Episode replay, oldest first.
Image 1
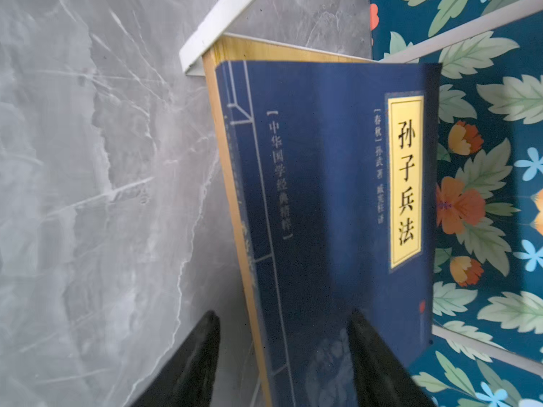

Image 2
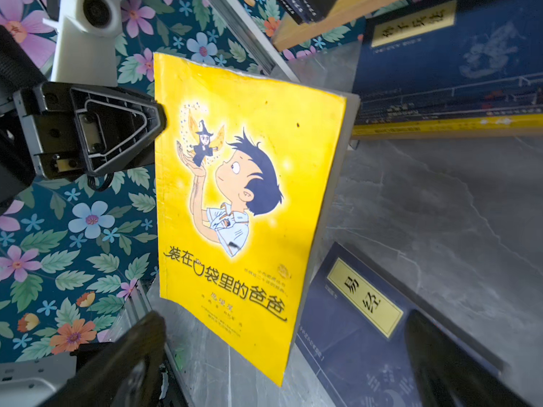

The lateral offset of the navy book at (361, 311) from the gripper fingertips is 4 inches to the right.
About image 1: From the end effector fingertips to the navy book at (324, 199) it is 2 inches.
